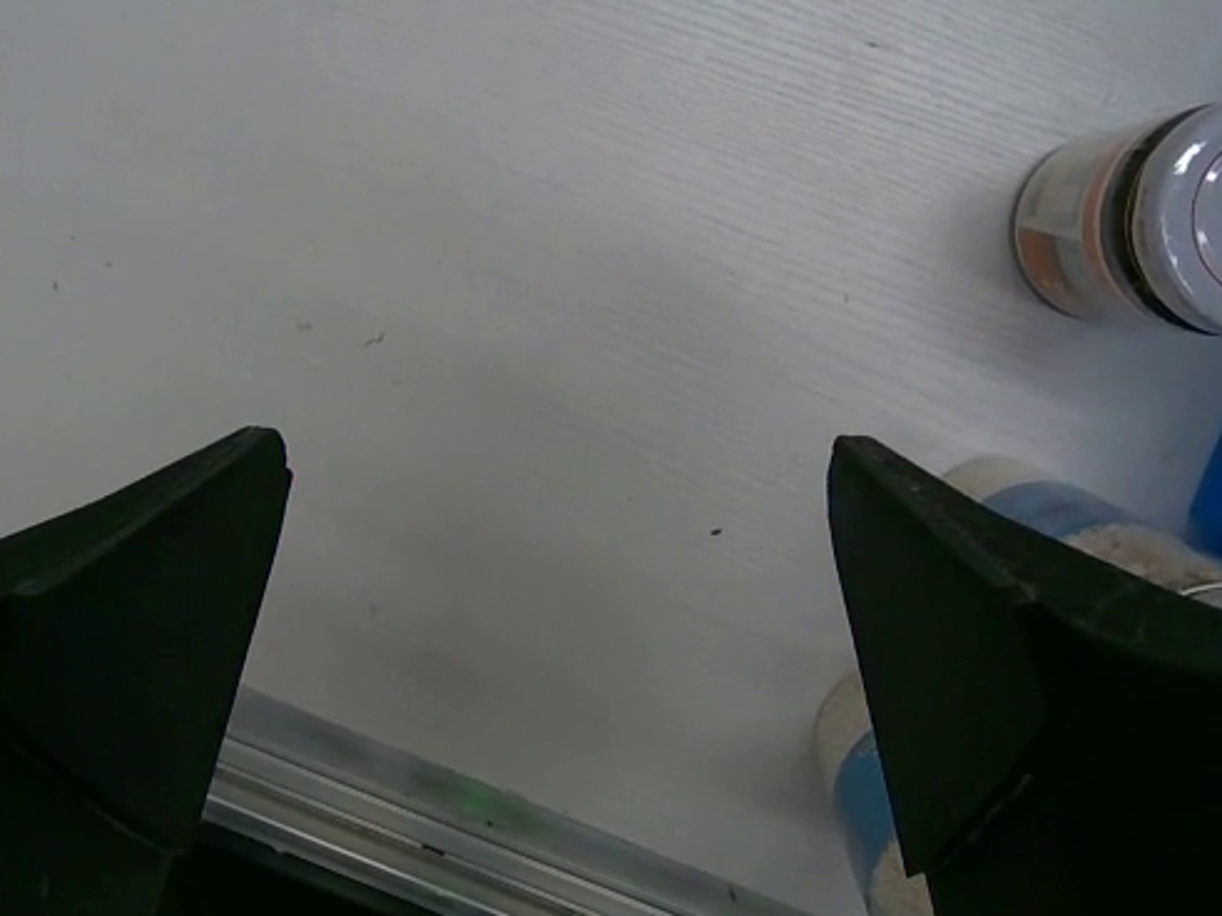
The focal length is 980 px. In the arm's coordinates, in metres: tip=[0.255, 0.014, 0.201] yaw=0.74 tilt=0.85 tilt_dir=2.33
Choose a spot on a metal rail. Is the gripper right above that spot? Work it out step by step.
Metal rail: pixel (431, 797)
Going straight down, the gripper lands at: (586, 371)
Error right in the image ≈ -0.058 m
Error up in the image ≈ -0.162 m
Image right, in the arm's axes = (cos(yaw), sin(yaw)) = (cos(0.74), sin(0.74)) = (0.738, 0.674)
Image up, in the arm's axes = (-sin(yaw), cos(yaw)) = (-0.674, 0.738)
Move = error right * image right + error up * image up = -0.058 * (0.738, 0.674) + (-0.162) * (-0.674, 0.738) = (0.066, -0.159) m
Target = tip + move = (0.255, 0.014) + (0.066, -0.159) = (0.321, -0.145) m
Distance to move = sqrt(0.066^2 + (-0.159)^2) = 0.172 m
Lined up (within 0.02 m)? 0.172 >= 0.02, so no
